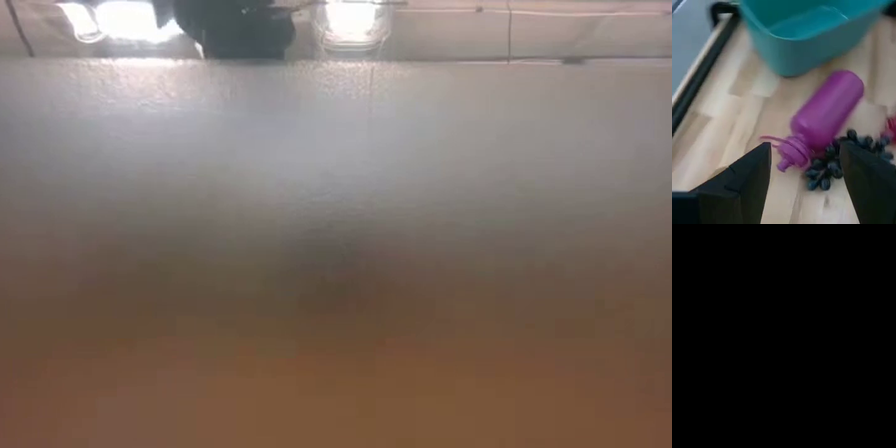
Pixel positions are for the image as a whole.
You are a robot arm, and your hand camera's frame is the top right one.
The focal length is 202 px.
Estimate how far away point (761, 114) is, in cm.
37.4
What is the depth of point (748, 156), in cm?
8.5
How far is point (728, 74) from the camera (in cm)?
41.3
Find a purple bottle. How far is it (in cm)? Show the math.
Location: (827, 115)
Opposite edges: (802, 106), (833, 139)
Apparent span = √((833 - 802)² + (139 - 106)²) = 45 px
Real span ≈ 7.0 cm
Distance = focal length · real span / apparent span = 202 · 7.0 / 45 = 31.4 cm
